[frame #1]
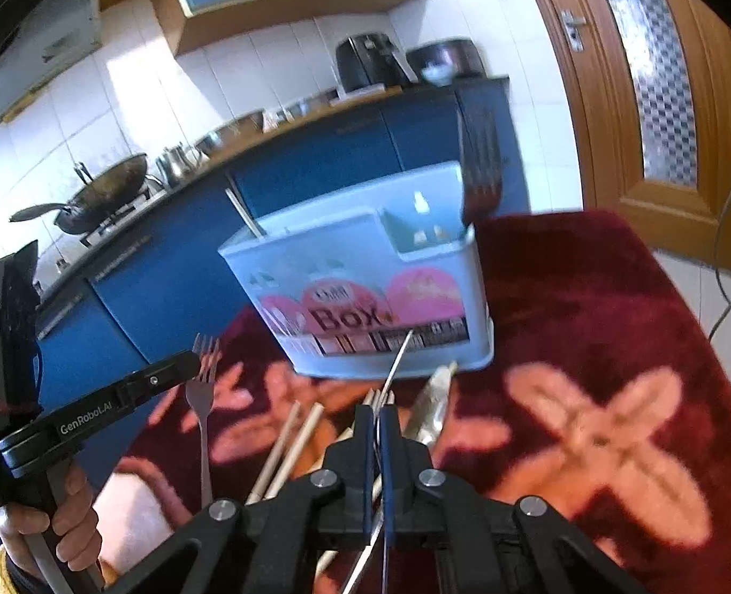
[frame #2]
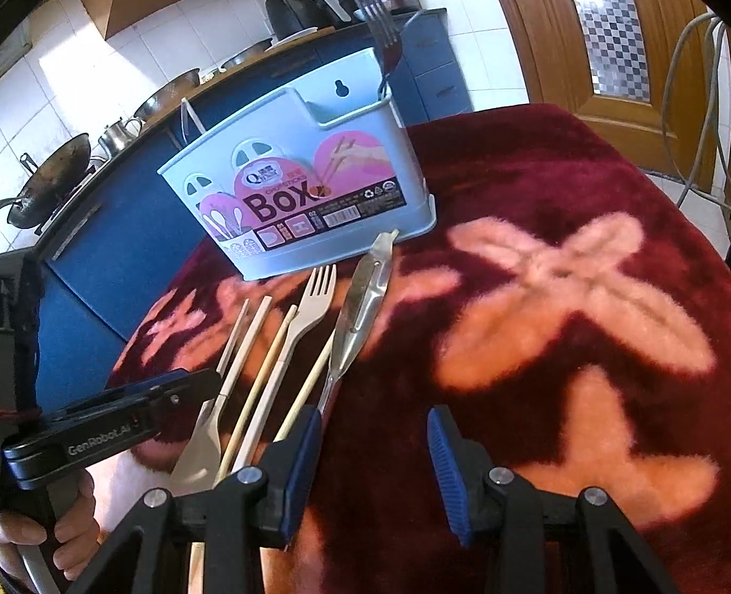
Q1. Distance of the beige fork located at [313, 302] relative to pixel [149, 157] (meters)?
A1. The Euclidean distance from pixel [149, 157] to the beige fork located at [313, 302] measures 0.617 m.

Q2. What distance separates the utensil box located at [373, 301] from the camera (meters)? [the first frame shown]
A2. In camera coordinates, the utensil box located at [373, 301] has a depth of 0.225 m.

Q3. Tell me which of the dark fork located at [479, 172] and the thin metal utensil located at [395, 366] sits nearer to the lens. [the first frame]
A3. Of the dark fork located at [479, 172] and the thin metal utensil located at [395, 366], nearest the camera position is the dark fork.

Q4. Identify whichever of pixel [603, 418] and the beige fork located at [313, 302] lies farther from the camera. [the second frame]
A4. Of pixel [603, 418] and the beige fork located at [313, 302], the one farther from the camera is the beige fork located at [313, 302].

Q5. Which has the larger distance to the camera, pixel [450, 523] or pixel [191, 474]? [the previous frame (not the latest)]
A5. Between pixel [450, 523] and pixel [191, 474], the object deeper in the scene is pixel [191, 474].

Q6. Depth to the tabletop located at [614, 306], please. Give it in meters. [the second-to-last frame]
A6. Seen from the camera, the tabletop located at [614, 306] lies at a depth of 0.231 m.

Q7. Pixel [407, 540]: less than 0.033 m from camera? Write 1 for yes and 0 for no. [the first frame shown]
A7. 0

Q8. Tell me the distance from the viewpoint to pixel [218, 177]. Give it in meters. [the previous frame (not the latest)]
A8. The camera is separated from pixel [218, 177] by 0.633 m.

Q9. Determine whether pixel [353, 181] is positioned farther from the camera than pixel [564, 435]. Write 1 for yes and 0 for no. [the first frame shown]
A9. 1

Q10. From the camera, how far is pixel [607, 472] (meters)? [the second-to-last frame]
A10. From where the picture was taken, pixel [607, 472] is about 0.125 m away.

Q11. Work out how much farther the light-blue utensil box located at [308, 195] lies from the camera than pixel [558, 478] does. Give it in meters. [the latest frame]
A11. The light-blue utensil box located at [308, 195] is farther from the camera than pixel [558, 478] by 0.135 m.

